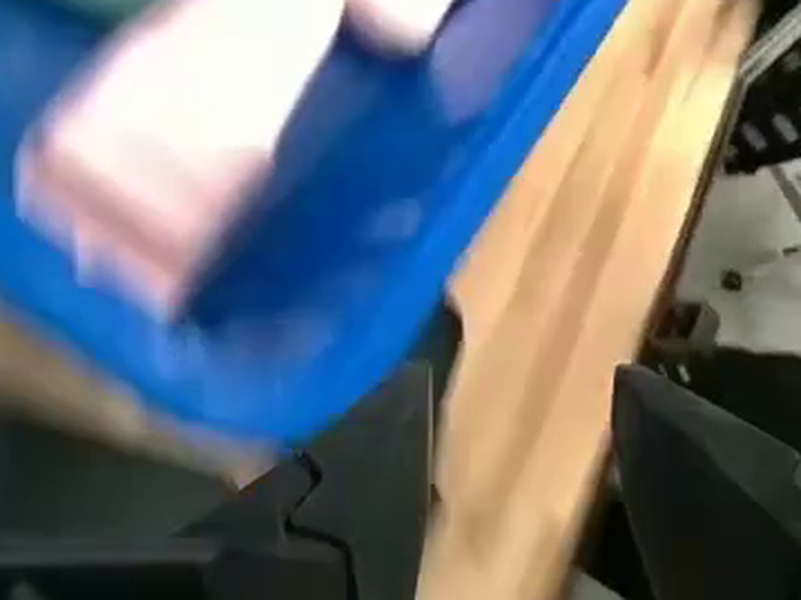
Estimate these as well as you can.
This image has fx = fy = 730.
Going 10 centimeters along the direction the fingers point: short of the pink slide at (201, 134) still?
yes
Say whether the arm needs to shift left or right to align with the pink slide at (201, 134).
left
